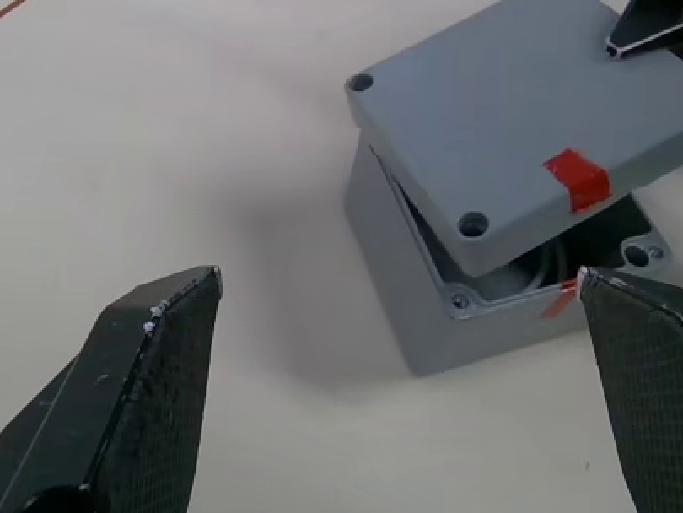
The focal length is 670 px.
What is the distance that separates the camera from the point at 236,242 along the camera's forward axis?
22.0 centimetres

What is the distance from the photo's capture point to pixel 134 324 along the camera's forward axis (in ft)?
0.235

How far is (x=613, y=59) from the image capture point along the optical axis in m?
0.168

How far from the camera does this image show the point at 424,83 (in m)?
0.178

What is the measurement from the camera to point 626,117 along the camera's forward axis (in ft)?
0.517

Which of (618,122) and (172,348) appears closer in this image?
(172,348)

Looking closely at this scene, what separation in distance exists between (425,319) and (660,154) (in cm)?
7.6

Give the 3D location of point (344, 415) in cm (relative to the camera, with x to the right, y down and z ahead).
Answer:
(0.1, 4.6, 19.4)

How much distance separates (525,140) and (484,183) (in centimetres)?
1.6

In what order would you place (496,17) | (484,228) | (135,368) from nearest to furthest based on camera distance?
(135,368) → (484,228) → (496,17)

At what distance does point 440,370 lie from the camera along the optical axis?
0.671 ft

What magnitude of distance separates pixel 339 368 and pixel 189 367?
12.3cm

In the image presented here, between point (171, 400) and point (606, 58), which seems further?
point (606, 58)

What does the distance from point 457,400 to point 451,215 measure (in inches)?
2.86

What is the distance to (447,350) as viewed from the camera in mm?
189

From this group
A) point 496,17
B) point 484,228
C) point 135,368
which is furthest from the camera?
point 496,17

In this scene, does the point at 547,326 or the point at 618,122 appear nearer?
the point at 618,122

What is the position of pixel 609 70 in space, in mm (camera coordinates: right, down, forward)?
(68, -47, 166)

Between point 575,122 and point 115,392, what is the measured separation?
0.435 feet

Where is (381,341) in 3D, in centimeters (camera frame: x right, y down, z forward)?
(1.3, 2.6, 20.9)

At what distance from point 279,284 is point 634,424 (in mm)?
143

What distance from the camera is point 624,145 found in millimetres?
154

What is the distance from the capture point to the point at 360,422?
19.4 centimetres
